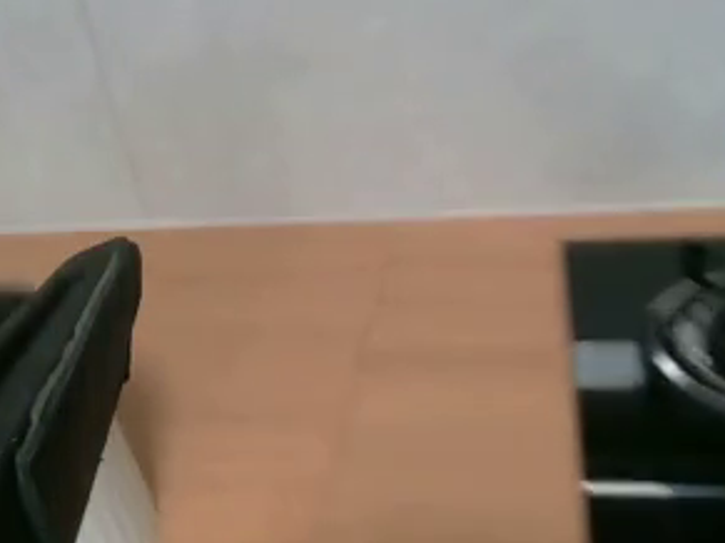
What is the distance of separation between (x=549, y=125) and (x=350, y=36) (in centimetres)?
23.2

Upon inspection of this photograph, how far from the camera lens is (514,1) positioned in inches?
31.15

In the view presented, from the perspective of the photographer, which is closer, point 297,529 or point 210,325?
point 297,529

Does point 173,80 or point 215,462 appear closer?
point 215,462

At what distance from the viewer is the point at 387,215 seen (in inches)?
37.67

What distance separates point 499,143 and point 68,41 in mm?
487

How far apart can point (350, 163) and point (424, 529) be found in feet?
1.56

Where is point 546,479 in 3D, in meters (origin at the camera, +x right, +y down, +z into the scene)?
(0.137, 0.155, 0.590)

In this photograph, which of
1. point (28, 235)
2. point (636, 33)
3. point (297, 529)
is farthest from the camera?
point (28, 235)

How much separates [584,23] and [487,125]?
0.15m

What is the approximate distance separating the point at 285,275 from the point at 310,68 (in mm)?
223

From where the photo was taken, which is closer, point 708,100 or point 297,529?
point 297,529

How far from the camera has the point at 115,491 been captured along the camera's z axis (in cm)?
54.1

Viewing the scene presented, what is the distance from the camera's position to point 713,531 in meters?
0.53

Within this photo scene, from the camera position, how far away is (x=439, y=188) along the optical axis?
0.93 metres

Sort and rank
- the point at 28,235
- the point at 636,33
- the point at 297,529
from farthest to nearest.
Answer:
the point at 28,235 → the point at 636,33 → the point at 297,529

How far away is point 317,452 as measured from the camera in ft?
2.13

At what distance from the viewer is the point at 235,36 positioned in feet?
2.83

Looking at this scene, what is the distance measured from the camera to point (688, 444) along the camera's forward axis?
59.5cm

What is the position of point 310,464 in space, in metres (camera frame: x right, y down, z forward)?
(-0.040, 0.153, 0.636)

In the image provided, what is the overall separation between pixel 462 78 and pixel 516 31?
7.5 centimetres

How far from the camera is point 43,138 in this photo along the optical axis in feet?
3.20

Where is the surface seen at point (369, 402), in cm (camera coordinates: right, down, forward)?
(0.8, 11.2, 68.7)
